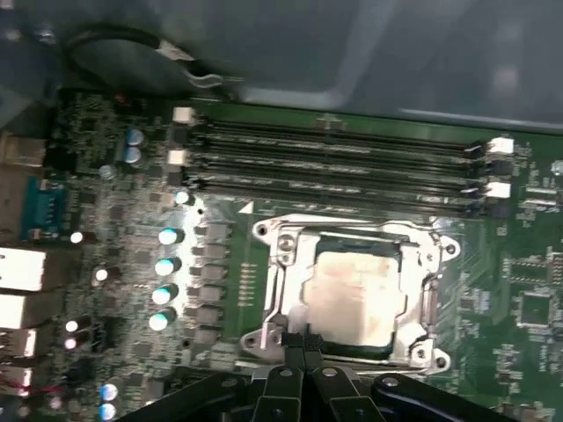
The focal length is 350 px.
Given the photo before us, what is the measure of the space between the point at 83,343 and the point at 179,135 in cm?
11.2

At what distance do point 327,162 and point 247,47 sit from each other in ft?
0.225

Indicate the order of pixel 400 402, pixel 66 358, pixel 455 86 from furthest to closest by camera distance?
pixel 66 358
pixel 455 86
pixel 400 402

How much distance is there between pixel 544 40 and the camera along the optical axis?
0.340 feet

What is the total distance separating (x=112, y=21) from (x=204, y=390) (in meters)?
0.126

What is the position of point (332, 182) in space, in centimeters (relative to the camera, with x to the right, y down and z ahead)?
(2.6, -1.7, 17.6)

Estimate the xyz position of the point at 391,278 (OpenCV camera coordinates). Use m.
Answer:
(0.053, 0.030, 0.167)

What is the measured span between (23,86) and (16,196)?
59 millimetres

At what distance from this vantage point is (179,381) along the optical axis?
16.7 cm

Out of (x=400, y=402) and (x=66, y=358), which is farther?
(x=66, y=358)

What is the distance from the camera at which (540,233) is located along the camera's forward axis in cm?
17.5

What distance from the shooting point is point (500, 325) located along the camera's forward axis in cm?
17.3

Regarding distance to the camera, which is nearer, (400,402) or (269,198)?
(400,402)

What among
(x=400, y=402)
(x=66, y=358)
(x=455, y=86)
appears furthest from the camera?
(x=66, y=358)

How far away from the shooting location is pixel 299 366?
0.127 metres

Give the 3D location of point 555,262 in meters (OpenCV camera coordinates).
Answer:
(0.139, 0.024, 0.174)

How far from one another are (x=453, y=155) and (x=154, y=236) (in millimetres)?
158

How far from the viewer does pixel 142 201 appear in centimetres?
17.9

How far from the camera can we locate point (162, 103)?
182mm

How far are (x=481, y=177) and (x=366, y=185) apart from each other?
0.055 meters

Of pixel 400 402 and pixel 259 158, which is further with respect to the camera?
pixel 259 158

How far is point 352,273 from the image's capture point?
168 millimetres

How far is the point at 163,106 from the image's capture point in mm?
182
